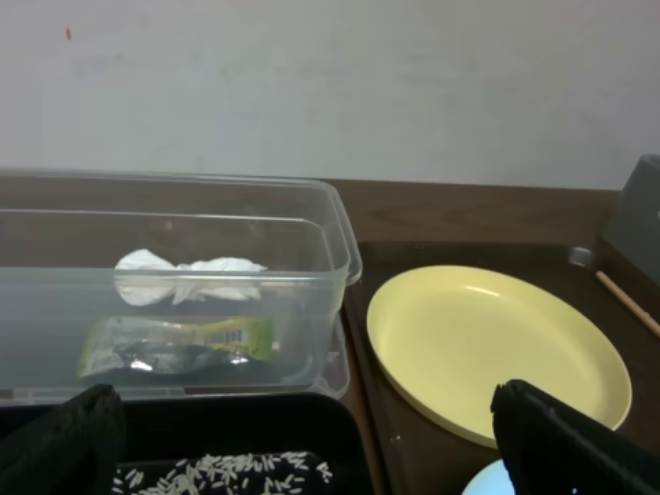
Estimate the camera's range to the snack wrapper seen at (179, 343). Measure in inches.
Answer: 10.9 in
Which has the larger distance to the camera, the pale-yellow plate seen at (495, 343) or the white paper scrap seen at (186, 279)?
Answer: the pale-yellow plate
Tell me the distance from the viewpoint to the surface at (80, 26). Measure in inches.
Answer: 19.3 in
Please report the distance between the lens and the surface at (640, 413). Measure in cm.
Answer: 31.5 cm
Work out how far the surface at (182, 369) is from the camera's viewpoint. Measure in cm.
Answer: 28.4 cm
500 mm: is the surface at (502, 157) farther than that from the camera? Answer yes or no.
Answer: yes
